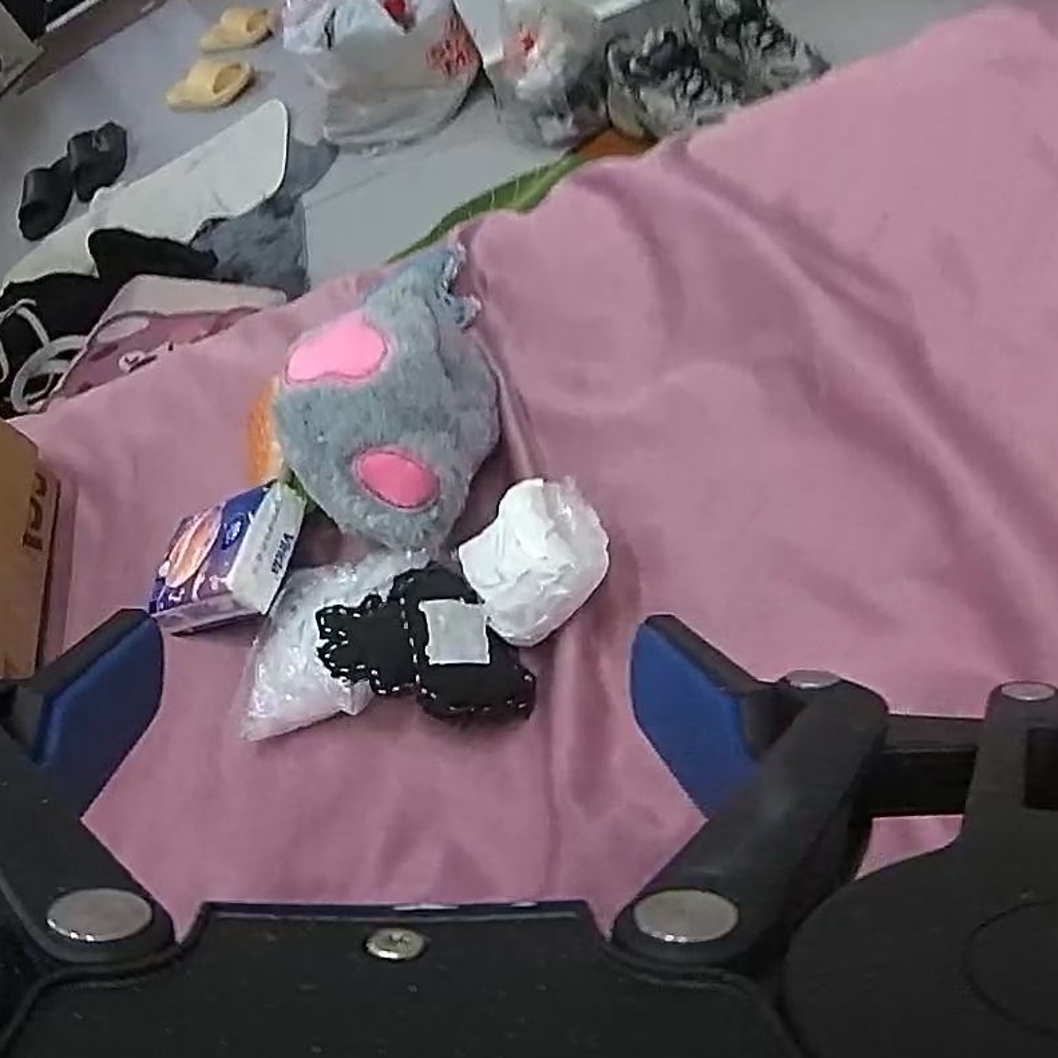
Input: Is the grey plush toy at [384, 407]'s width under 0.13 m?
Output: Yes
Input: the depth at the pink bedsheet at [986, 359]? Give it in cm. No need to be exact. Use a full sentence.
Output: From the lens, the pink bedsheet at [986, 359] is about 28 cm away.
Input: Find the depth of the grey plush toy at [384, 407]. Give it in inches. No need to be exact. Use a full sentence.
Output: The grey plush toy at [384, 407] lies at roughly 13 in from the camera.
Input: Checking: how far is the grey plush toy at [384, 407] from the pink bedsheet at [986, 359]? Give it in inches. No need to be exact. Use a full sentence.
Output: Taking depth into account, the grey plush toy at [384, 407] and the pink bedsheet at [986, 359] are 8 in apart.
